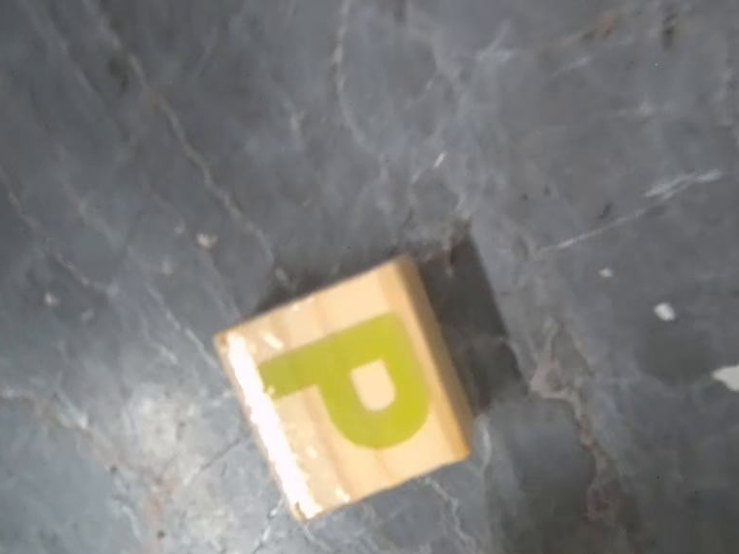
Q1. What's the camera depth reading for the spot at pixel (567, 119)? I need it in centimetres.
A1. 9.9 cm

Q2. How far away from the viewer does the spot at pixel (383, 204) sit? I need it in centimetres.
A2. 10.8 cm

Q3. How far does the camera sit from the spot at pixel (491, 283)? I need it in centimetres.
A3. 10.6 cm

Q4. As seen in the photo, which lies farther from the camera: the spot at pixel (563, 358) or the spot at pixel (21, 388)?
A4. the spot at pixel (21, 388)

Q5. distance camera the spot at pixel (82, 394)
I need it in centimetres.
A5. 12.5 cm

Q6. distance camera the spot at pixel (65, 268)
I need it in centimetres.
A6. 12.2 cm

